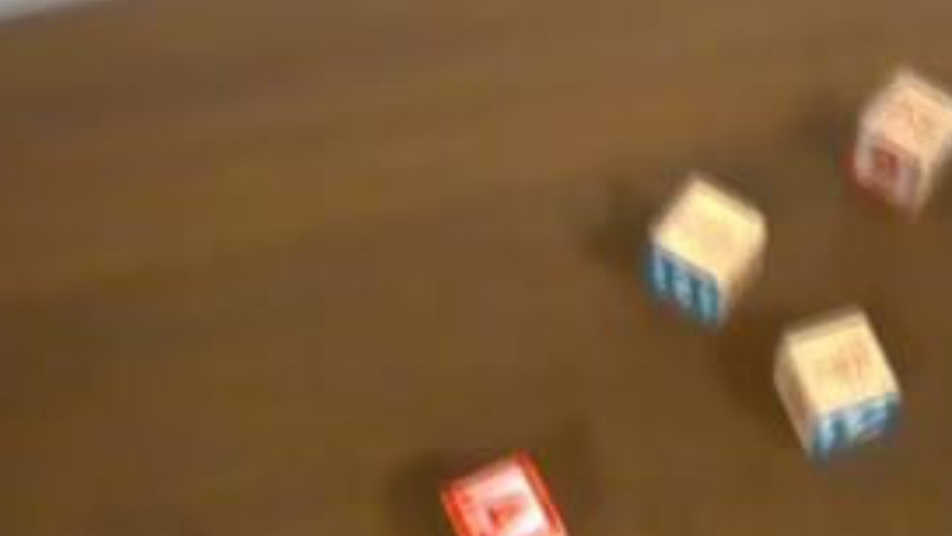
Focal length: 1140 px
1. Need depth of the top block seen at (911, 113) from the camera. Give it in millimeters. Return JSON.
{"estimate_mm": 417}
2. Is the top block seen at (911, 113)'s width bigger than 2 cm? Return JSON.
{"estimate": true}
